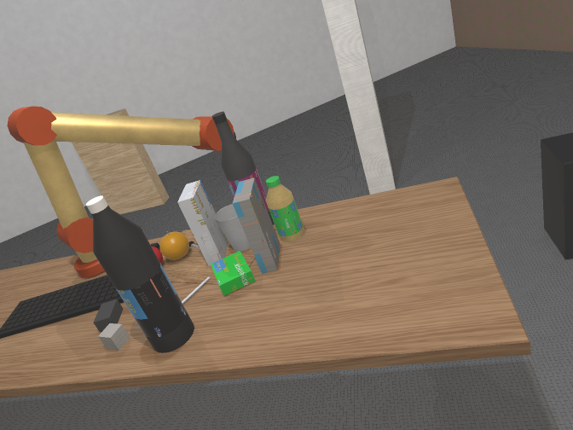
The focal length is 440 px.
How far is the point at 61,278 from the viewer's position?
1213 millimetres

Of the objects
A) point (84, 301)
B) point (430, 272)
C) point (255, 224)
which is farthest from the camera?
point (84, 301)

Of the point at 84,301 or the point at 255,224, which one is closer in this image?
the point at 255,224

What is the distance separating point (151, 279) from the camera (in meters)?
0.749

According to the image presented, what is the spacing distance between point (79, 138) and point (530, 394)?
1421 mm

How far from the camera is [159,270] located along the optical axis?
770 mm

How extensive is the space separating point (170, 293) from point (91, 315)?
0.335 metres

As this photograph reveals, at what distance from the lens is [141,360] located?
81.4 centimetres

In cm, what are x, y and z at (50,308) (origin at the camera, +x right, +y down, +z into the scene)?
(-58.0, 23.0, 105.2)

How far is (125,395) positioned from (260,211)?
1.286 meters

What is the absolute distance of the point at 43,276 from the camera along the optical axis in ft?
4.131

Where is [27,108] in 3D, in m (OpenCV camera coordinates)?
(-0.600, -0.246, 0.988)

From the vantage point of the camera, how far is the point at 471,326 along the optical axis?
0.661 metres

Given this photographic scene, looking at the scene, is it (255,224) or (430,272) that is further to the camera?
(255,224)

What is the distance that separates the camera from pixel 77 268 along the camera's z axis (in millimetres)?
1160

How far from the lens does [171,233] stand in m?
1.082

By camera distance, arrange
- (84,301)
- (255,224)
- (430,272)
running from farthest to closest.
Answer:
(84,301)
(255,224)
(430,272)

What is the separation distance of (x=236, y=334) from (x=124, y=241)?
0.858 feet

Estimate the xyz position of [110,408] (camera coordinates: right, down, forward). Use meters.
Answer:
(-0.708, 0.776, 1.729)

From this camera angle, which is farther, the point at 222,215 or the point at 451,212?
the point at 222,215

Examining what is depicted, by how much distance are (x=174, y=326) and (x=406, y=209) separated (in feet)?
1.800

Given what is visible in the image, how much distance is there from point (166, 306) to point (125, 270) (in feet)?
0.352

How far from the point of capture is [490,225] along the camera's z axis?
199.9cm
